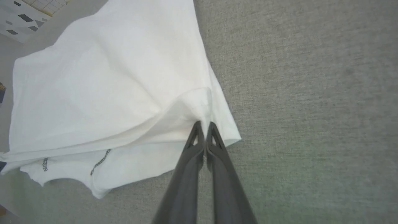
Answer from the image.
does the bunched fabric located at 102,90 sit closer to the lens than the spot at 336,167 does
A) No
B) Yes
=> A
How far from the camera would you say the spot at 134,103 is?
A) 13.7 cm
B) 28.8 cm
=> A
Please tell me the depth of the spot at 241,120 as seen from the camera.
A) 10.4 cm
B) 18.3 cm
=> A
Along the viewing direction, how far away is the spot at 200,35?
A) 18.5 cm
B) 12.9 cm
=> B
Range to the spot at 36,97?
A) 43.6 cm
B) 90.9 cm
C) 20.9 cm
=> C
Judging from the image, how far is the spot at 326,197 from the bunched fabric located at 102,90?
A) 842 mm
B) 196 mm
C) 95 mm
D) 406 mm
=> B
